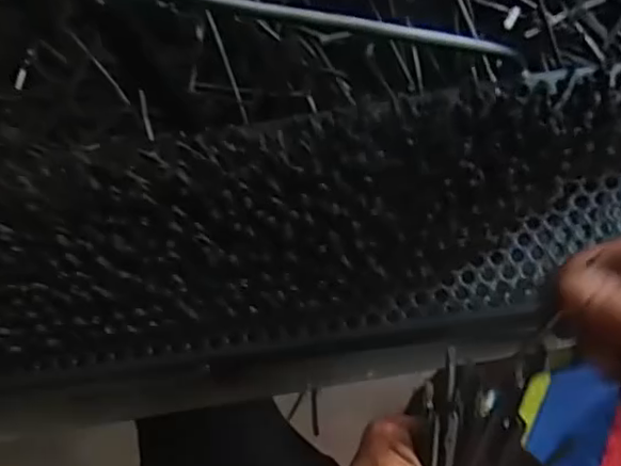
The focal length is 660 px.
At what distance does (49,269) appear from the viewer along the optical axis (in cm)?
38.8

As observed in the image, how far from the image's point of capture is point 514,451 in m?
0.31

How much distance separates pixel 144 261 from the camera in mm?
381

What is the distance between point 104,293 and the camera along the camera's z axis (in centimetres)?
37.9

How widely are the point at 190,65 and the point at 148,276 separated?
19.1 centimetres

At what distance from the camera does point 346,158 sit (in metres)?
0.38

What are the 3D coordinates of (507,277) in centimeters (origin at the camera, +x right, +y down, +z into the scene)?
(11.6, 2.8, 38.6)

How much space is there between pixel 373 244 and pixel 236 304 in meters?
0.08

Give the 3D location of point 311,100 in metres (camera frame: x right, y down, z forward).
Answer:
(0.001, -0.088, 0.477)

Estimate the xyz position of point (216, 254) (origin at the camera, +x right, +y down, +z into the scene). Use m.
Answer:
(-0.053, 0.014, 0.377)

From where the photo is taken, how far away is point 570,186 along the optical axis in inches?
15.63

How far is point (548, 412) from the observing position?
45.0cm

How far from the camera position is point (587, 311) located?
282mm

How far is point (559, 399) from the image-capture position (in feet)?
1.48
